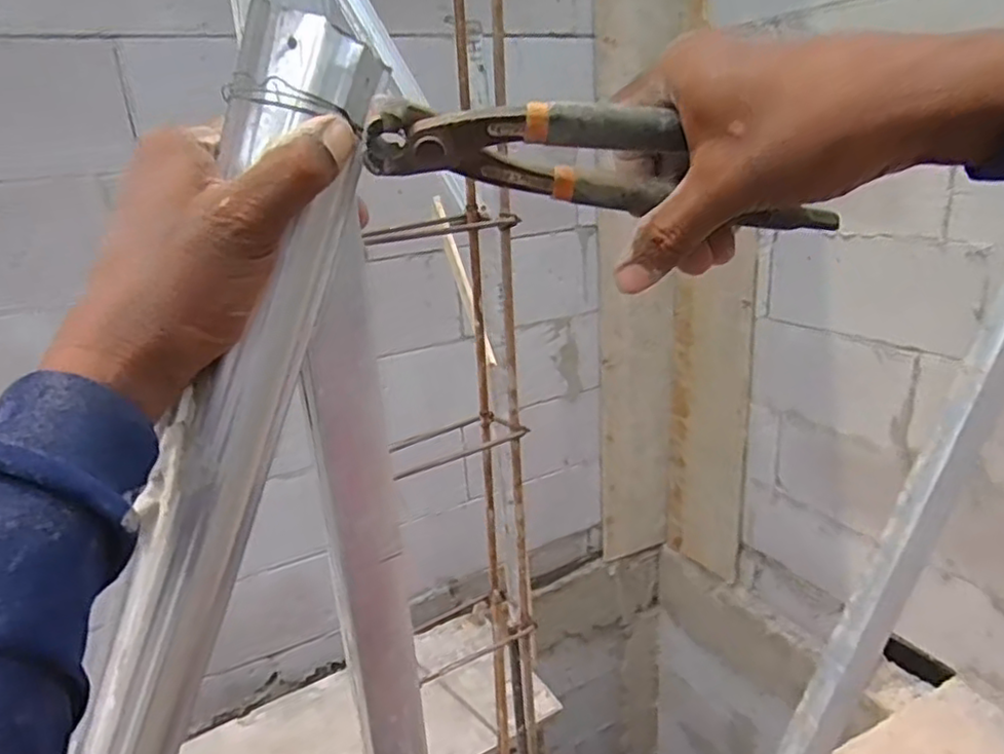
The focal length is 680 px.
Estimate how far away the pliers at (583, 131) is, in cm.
29.0
